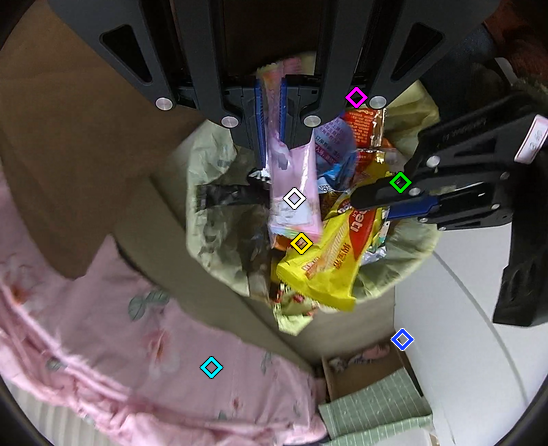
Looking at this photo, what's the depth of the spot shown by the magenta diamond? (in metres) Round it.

0.07

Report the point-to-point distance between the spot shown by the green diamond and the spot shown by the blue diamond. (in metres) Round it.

1.43

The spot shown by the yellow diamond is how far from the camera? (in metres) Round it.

0.16

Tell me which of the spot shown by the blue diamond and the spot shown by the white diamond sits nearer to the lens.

spot shown by the white diamond

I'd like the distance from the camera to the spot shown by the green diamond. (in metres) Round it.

0.11

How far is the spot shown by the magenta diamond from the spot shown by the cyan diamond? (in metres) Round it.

0.61

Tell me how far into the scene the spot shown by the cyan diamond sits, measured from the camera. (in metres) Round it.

0.44

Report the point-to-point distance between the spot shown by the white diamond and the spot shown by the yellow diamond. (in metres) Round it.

0.05

